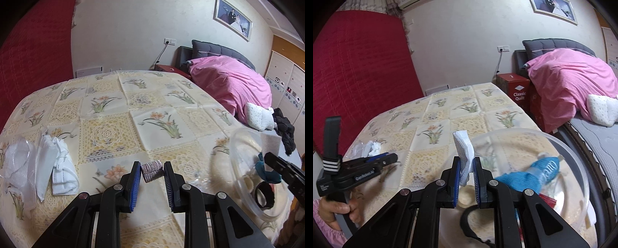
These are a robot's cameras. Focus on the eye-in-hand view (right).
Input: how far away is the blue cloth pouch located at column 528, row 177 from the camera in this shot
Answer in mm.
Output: roughly 109 millimetres
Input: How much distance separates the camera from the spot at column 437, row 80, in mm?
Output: roughly 1696 millimetres
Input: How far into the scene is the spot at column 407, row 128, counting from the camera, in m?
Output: roughly 0.350 metres
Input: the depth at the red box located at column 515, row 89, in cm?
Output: roughly 118.0 centimetres
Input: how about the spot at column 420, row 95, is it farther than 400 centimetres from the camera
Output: no
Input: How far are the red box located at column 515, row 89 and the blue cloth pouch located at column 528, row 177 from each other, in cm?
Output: roughly 127.5 centimetres
